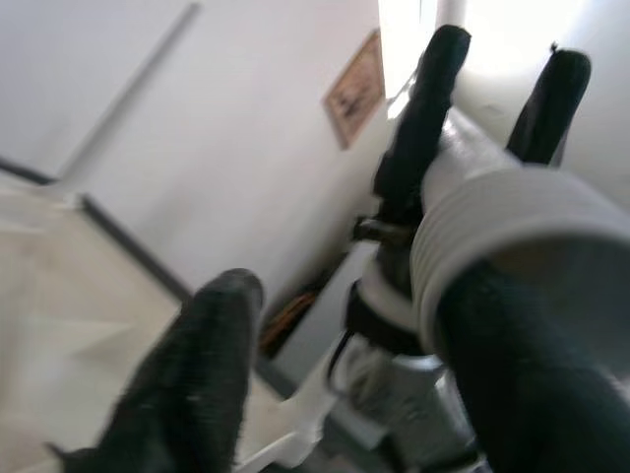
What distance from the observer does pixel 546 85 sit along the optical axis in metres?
0.166

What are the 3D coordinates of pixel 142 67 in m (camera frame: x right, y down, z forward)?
(-0.341, -0.319, 0.754)

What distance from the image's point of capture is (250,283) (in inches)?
3.59

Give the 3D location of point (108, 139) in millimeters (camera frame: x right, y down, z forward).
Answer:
(-416, -187, 775)

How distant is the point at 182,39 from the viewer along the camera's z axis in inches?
30.55

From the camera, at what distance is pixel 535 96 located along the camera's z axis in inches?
6.80

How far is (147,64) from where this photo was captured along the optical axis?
29.77 inches

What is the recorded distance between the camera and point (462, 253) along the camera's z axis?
3.10 inches

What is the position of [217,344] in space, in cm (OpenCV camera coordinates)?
(-1.8, 1.9, 6.9)

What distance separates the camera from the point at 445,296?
0.079m

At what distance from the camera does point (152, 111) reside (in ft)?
2.613

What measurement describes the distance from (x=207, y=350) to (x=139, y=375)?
12 millimetres

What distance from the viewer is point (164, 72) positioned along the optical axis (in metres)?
0.780
